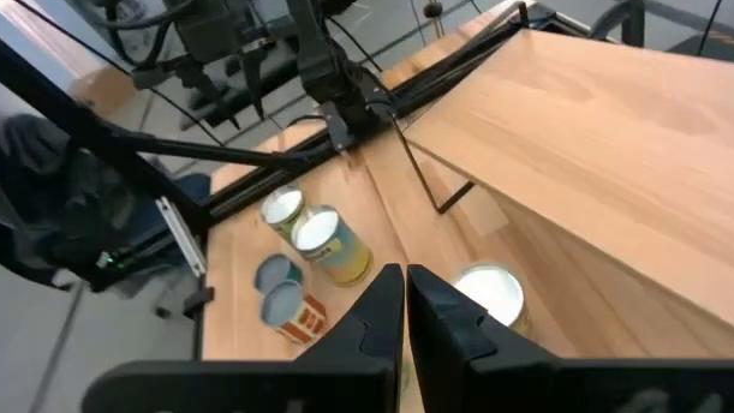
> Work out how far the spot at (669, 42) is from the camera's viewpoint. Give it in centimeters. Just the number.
164.5
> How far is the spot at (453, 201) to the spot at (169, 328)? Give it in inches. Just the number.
69.1
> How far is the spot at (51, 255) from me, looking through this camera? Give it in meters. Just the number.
0.678
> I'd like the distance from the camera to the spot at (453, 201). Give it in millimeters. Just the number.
537
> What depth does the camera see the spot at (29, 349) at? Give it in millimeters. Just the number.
2216
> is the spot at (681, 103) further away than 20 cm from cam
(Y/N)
Y
